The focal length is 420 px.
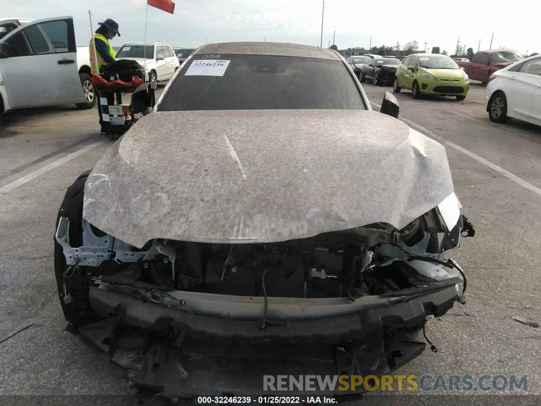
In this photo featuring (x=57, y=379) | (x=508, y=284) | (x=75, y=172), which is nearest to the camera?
(x=57, y=379)

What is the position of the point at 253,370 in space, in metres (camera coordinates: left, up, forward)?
(0.08, -0.77, 1.93)

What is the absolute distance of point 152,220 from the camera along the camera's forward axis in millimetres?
1852

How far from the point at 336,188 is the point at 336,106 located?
5.53 ft

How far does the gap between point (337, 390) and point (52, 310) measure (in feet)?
6.53

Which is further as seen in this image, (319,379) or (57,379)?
(57,379)

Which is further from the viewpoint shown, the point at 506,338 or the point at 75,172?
the point at 75,172

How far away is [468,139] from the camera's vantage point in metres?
8.48

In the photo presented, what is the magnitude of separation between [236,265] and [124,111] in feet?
20.3

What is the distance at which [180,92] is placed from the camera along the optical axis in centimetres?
347

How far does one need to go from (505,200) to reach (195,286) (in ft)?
14.5

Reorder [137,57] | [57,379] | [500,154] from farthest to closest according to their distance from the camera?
1. [137,57]
2. [500,154]
3. [57,379]

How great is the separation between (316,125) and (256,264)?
114cm

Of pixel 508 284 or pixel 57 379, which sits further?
pixel 508 284

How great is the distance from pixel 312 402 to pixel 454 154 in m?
6.38

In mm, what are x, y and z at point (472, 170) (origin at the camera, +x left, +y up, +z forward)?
(-3072, 498, 6344)

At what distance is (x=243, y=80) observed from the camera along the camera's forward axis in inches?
139

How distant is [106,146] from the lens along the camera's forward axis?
286 inches

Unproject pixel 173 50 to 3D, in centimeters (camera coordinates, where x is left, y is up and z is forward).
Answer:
(428, 674, 1844)

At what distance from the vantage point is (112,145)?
8.40 feet

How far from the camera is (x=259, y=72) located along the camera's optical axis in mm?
3643

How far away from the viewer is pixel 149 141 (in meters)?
2.46

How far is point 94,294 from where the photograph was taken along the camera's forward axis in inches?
77.9
